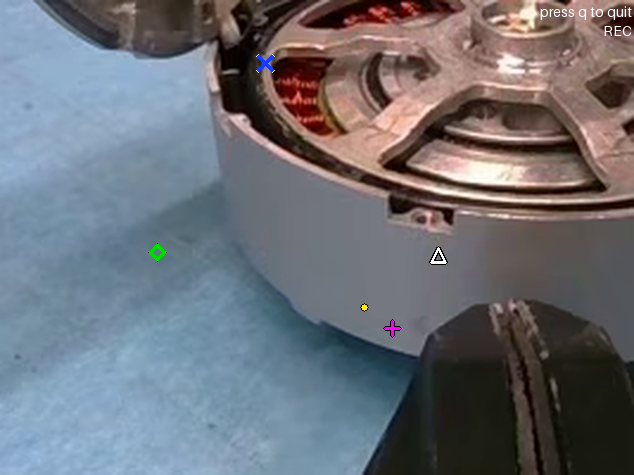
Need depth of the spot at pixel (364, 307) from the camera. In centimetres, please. about 11.8 centimeters
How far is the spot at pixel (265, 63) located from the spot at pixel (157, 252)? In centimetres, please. about 3.7 centimeters
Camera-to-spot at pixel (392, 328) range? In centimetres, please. about 11.7 centimeters
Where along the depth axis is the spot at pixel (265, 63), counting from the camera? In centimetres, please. about 14.4 centimeters
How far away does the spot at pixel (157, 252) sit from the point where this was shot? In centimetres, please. about 15.8 centimeters
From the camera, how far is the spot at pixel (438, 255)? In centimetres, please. about 10.6 centimeters
